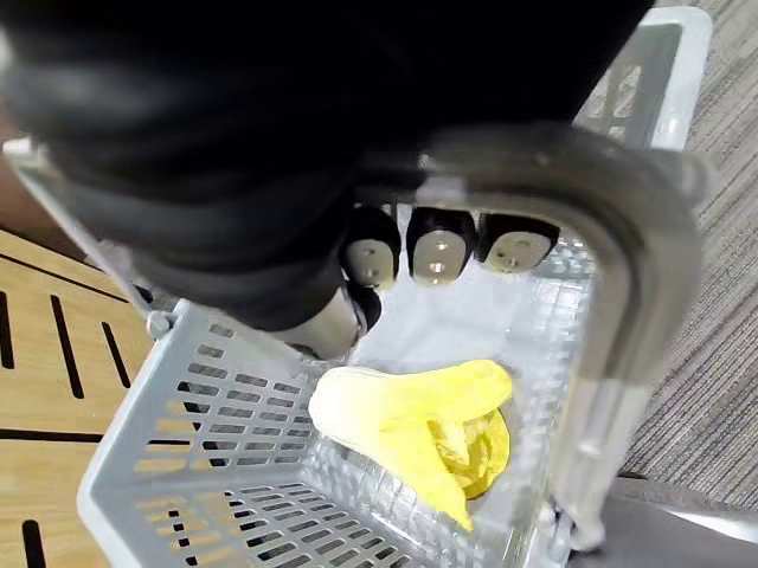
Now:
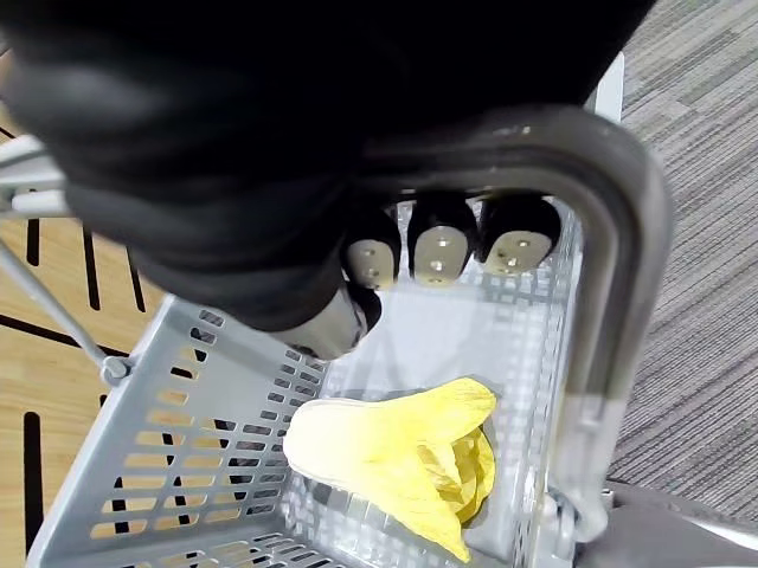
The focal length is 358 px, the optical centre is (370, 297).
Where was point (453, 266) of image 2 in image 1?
on the gripper
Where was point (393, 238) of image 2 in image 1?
on the gripper
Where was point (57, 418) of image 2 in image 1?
[65, 504]
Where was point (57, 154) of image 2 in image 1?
on the gripper
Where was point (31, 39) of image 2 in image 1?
on the gripper
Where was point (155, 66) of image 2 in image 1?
on the gripper
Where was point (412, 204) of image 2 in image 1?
on the gripper
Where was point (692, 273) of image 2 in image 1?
hidden
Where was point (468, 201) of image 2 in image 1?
on the gripper
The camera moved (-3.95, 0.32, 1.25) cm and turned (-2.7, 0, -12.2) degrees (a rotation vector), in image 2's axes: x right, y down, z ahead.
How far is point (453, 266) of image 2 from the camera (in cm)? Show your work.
In image 1: it moves with the camera, so can't triangulate
Estimated depth ~ 9.3 cm
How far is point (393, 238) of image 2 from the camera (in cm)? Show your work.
In image 1: it moves with the camera, so can't triangulate
Estimated depth ~ 8.8 cm
